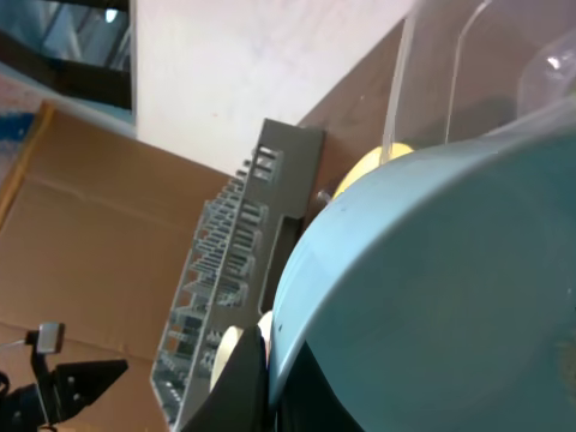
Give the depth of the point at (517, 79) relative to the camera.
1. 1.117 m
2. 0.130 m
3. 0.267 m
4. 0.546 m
3
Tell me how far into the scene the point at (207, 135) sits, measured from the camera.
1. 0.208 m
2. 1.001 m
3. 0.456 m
2
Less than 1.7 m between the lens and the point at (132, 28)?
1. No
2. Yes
2
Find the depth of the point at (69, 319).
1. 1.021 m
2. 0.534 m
1
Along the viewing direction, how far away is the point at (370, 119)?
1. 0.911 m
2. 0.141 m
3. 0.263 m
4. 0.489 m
4
